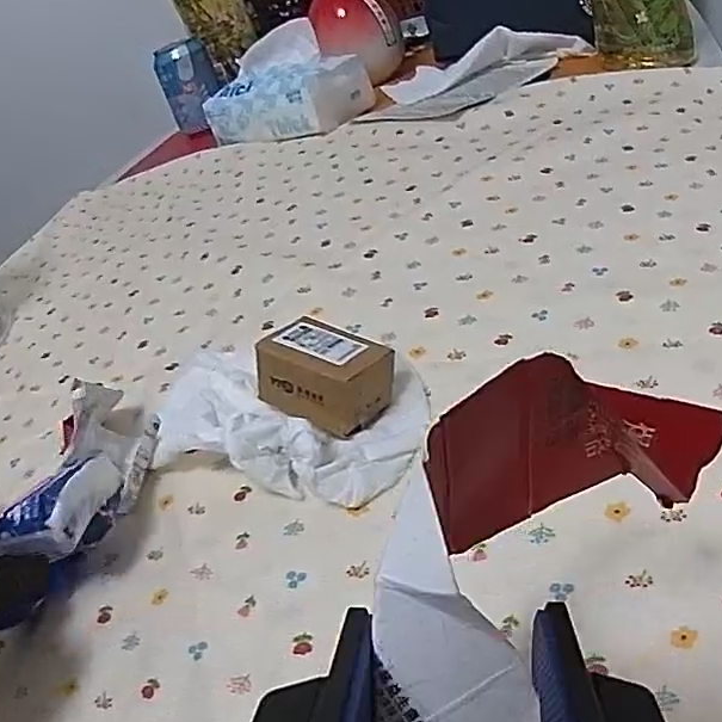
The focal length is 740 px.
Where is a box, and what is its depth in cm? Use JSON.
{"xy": [320, 375], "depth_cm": 26.6}
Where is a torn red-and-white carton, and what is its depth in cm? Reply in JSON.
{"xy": [540, 433], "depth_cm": 15.7}
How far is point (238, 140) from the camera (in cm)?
63.4
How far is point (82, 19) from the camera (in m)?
1.014
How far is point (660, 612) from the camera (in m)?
0.198
